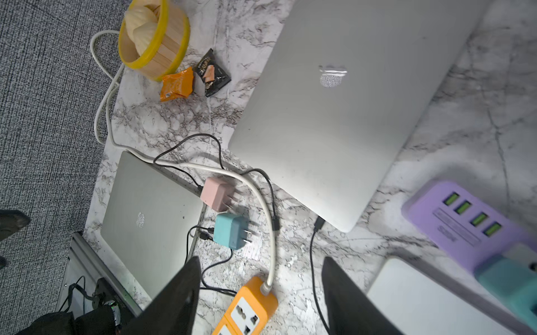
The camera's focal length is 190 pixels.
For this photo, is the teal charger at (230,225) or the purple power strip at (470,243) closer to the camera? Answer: the purple power strip
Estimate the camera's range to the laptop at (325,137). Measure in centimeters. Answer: roughly 24.3 cm
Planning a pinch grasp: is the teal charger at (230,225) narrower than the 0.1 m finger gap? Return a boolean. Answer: true
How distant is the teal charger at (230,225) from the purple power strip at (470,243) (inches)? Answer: roughly 10.0 in
